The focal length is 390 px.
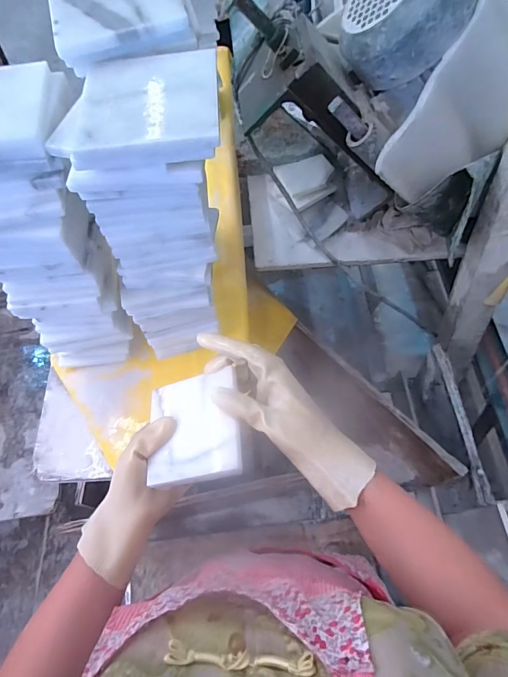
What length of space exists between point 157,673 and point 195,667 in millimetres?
20

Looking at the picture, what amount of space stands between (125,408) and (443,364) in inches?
24.19

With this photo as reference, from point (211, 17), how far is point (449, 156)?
46.0 centimetres

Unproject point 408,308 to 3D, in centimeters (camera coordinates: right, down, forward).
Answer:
(59.3, -11.5, 156.3)

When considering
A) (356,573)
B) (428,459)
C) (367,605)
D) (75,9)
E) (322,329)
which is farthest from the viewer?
(322,329)

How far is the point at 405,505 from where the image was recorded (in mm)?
337

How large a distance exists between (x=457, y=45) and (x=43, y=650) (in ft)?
2.48

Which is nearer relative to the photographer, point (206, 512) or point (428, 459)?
point (428, 459)

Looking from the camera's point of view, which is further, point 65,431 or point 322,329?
point 322,329

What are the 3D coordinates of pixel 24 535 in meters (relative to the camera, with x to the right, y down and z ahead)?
(-0.715, 0.614, 1.172)

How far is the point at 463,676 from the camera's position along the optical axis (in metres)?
0.21

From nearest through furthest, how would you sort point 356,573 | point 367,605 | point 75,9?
1. point 367,605
2. point 75,9
3. point 356,573

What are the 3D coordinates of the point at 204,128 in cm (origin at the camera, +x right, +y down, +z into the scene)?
(-3.3, -13.9, 25.8)

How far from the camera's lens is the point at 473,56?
1.681ft

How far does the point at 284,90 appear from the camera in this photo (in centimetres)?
52.8

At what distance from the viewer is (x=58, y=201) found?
0.33 meters

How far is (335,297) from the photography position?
5.165ft

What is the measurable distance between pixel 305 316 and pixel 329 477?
1240mm

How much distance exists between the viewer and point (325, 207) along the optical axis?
805mm

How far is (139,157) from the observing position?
10.45 inches

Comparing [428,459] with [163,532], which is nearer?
[428,459]

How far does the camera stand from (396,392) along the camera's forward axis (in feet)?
3.88

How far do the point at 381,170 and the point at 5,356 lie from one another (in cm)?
119.5
